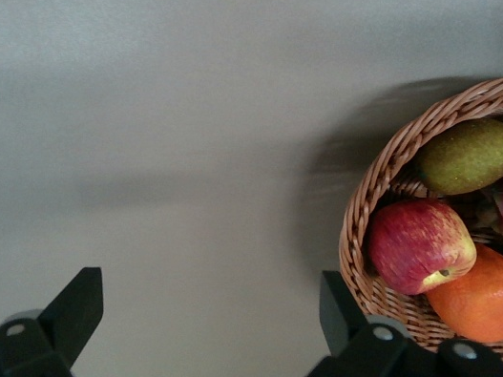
L/R offset to the orange fruit from the tips (cm)? No need to be exact.
Answer: Right 20cm.
Does the apple at (421,247) appear on the right-hand side relative to the gripper?
Answer: Yes.
How far off is the orange fruit from whoever took this picture (cm)? No need to be exact.
Answer: 27cm.
How far must I push the gripper forward so the fingertips line up with the apple at (421,247) (cm)? No need to be exact.
Answer: 9cm.
The orange fruit relative to the end effector axis, up/down, as seen from the wrist camera (cm)? No need to be exact.
Answer: Down 6cm.
